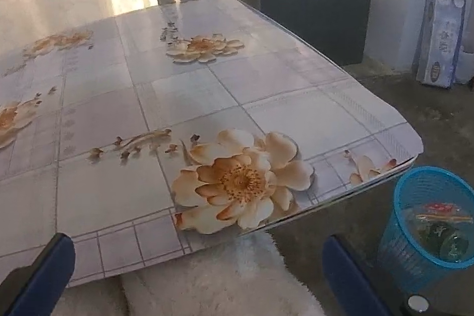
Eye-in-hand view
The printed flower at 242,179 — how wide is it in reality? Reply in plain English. The width across the printed flower at 242,179 works out to 11.6 cm.
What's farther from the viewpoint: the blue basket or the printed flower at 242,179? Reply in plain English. Between the blue basket and the printed flower at 242,179, the greater distance from the camera belongs to the blue basket.
